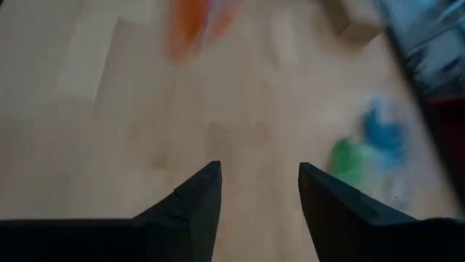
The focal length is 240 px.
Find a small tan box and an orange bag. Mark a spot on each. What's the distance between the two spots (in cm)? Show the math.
Small tan box: pixel (356, 21), depth ≈ 48.1 cm
Orange bag: pixel (200, 17), depth ≈ 38.5 cm
Difference across the image ≈ 30.9 cm
Depth difference = 48.1 - 38.5 = 9.6 cm
Total distance = √(difference across the image² + depth difference²) = √(30.9² + 9.6²) = 32.4 cm
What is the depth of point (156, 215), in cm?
6.1
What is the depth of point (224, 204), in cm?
27.1
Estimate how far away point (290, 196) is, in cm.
30.7
